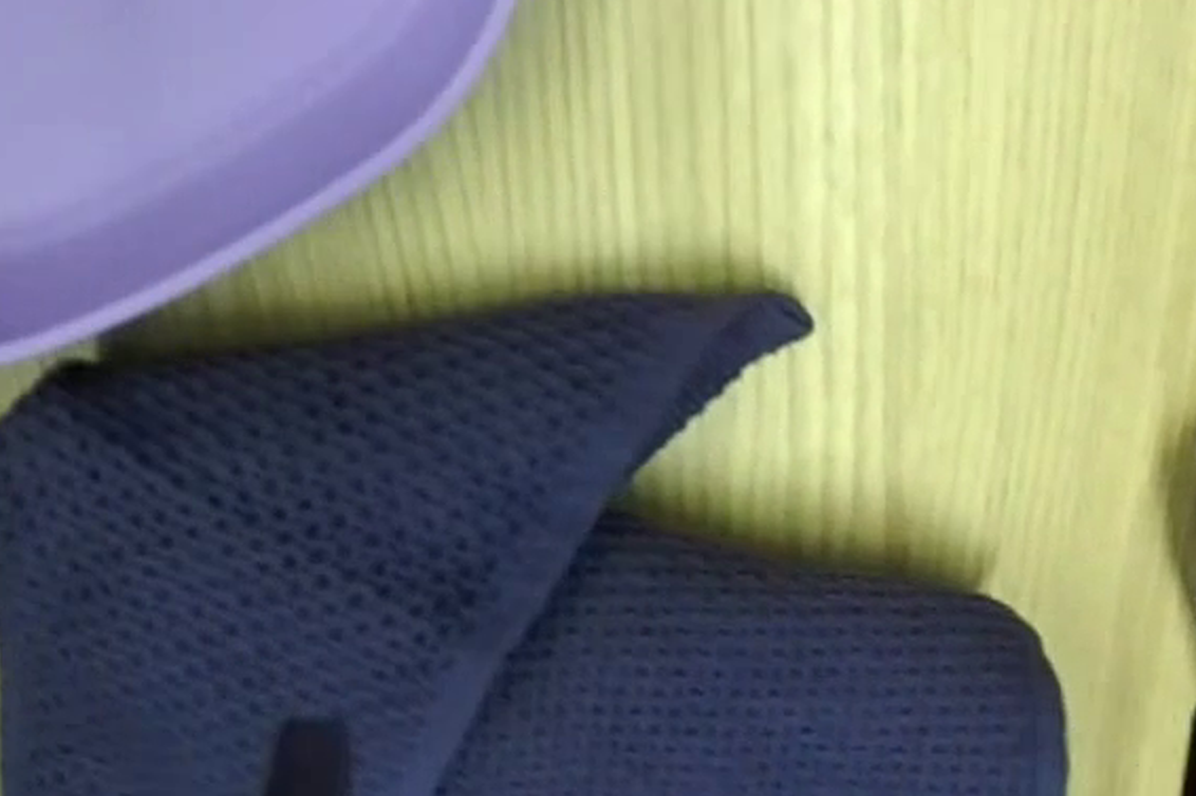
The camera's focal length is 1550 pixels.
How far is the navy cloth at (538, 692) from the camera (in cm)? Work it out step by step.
Physical size ~ 21.8 cm
Opposite edges: (2, 701), (1056, 685)
Apparent size = sqrt((1056 - 2)**2 + (701 - 685)**2) = 1054 px
Distance = focal length * physical size / apparent size = 1550 * 21.8 / 1054 = 32.1 cm
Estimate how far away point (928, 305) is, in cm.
31.3
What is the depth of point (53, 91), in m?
0.296
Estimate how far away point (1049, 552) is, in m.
0.338
